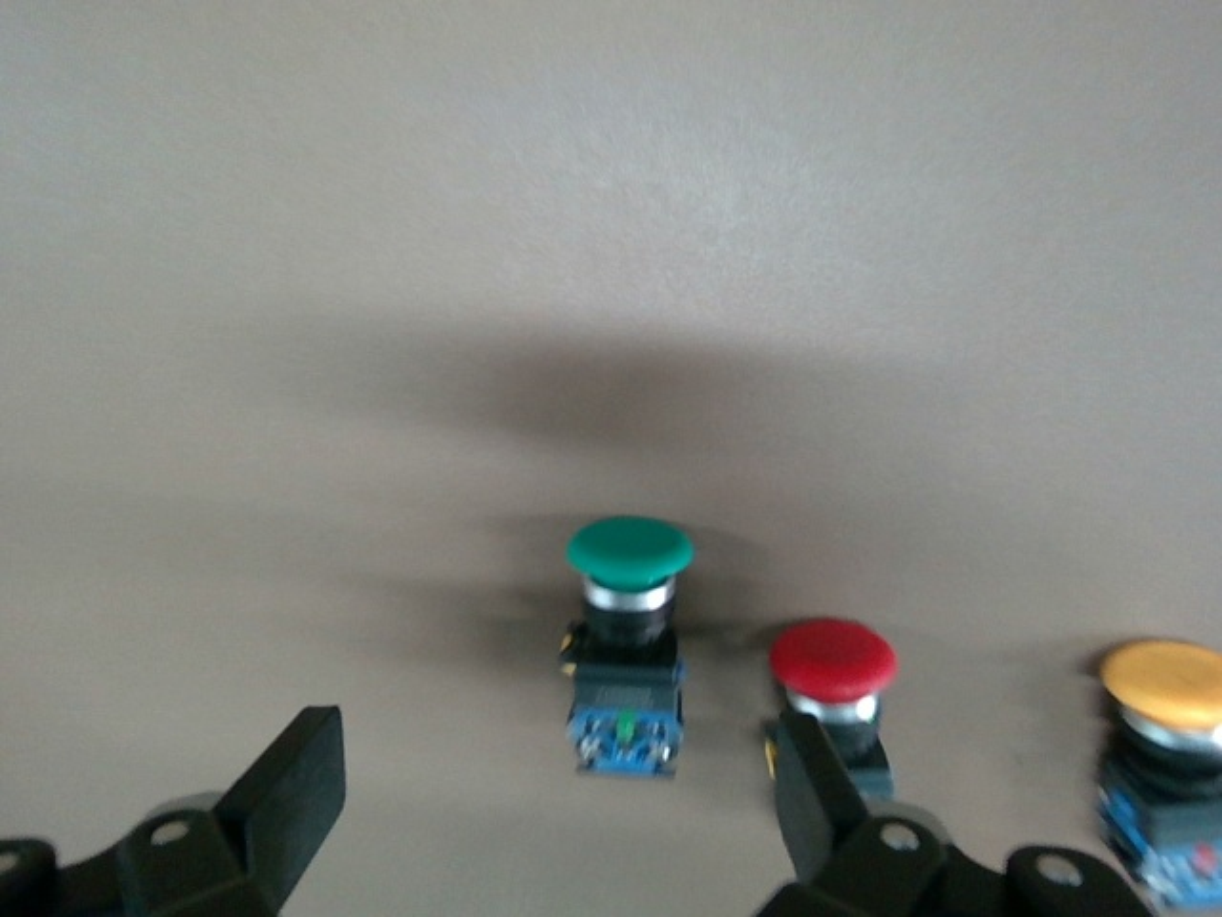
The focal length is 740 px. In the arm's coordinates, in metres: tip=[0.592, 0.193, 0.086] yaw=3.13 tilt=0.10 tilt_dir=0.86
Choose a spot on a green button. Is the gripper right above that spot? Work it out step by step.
Green button: pixel (627, 652)
Where the gripper would land: (592, 615)
Gap right in the picture: about 0.010 m
Gap up in the picture: about -0.012 m
Picture right, in the arm's axes = (cos(yaw), sin(yaw)) = (cos(3.13), sin(3.13)) = (-1.000, 0.012)
Picture up, in the arm's axes = (-sin(yaw), cos(yaw)) = (-0.012, -1.000)
Move = gap right * picture right + gap up * picture up = 0.010 * (-1.000, 0.012) + (-0.012) * (-0.012, -1.000) = (-0.010, 0.012) m
New position = tip + move = (0.592, 0.193) + (-0.010, 0.012) = (0.582, 0.205) m
Length of the move = sqrt((-0.010)^2 + 0.012^2) = 0.016 m
Lined up (within 0.02 m)? 0.016 < 0.02, so yes
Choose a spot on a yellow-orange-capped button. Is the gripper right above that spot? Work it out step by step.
Yellow-orange-capped button: pixel (1165, 738)
Where the gripper would land: (592, 615)
Gap right in the picture: about 0.176 m
Gap up in the picture: about -0.040 m
Picture right, in the arm's axes = (cos(yaw), sin(yaw)) = (cos(3.13), sin(3.13)) = (-1.000, 0.012)
Picture up, in the arm's axes = (-sin(yaw), cos(yaw)) = (-0.012, -1.000)
Move = gap right * picture right + gap up * picture up = 0.176 * (-1.000, 0.012) + (-0.040) * (-0.012, -1.000) = (-0.176, 0.042) m
New position = tip + move = (0.592, 0.193) + (-0.176, 0.042) = (0.416, 0.235) m
Length of the move = sqrt((-0.176)^2 + 0.042^2) = 0.181 m
Lined up (within 0.02 m)? 0.181 >= 0.02, so no
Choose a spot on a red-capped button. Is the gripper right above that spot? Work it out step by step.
Red-capped button: pixel (833, 686)
Where the gripper would land: (592, 615)
Gap right in the picture: about 0.072 m
Gap up in the picture: about -0.020 m
Picture right, in the arm's axes = (cos(yaw), sin(yaw)) = (cos(3.13), sin(3.13)) = (-1.000, 0.012)
Picture up, in the arm's axes = (-sin(yaw), cos(yaw)) = (-0.012, -1.000)
Move = gap right * picture right + gap up * picture up = 0.072 * (-1.000, 0.012) + (-0.020) * (-0.012, -1.000) = (-0.072, 0.021) m
New position = tip + move = (0.592, 0.193) + (-0.072, 0.021) = (0.520, 0.214) m
Length of the move = sqrt((-0.072)^2 + 0.021^2) = 0.075 m
Lined up (within 0.02 m)? 0.075 >= 0.02, so no
